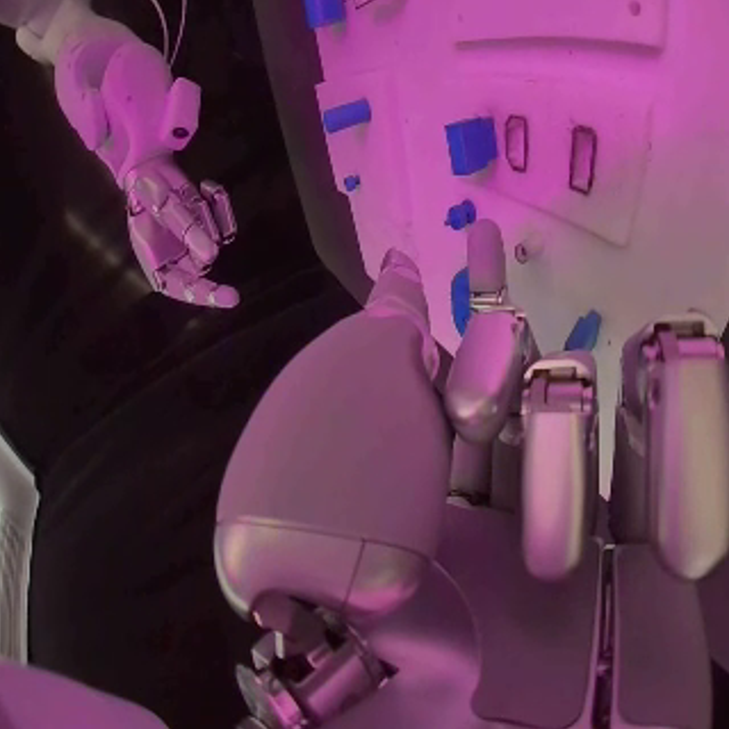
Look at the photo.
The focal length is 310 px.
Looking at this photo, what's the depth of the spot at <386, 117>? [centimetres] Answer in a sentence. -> Seen from the camera, the spot at <386, 117> lies at a depth of 20.2 centimetres.
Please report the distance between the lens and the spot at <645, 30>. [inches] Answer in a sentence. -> Relative to the camera, the spot at <645, 30> sits at a depth of 1.9 inches.
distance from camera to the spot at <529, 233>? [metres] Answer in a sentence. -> The camera is separated from the spot at <529, 233> by 0.147 metres.
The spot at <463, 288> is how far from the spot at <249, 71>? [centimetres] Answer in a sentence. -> The Euclidean distance from the spot at <249, 71> to the spot at <463, 288> measures 91.0 centimetres.
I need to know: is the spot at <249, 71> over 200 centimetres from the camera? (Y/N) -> N.
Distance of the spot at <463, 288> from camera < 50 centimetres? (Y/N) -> Y.
